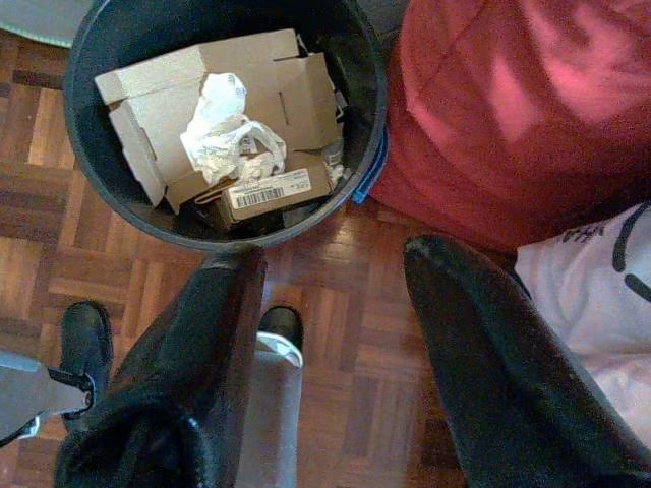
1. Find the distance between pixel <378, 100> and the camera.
38.8 cm or so.
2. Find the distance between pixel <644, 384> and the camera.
29.5 cm or so.
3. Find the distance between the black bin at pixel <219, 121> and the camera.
49.6 cm or so.
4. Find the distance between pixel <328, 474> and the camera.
63.5 cm or so.
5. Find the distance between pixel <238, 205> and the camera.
47.8 cm or so.
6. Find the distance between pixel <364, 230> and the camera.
65.3 cm or so.
